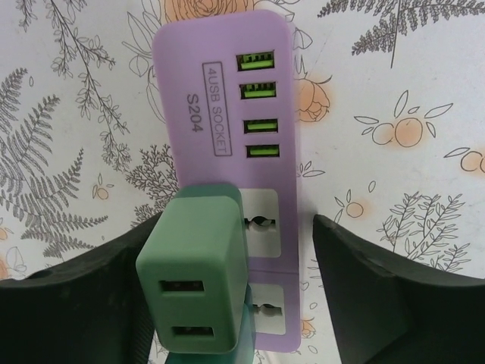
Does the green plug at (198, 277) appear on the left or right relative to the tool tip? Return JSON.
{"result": "left"}
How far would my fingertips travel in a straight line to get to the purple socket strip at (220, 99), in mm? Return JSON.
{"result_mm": 66}
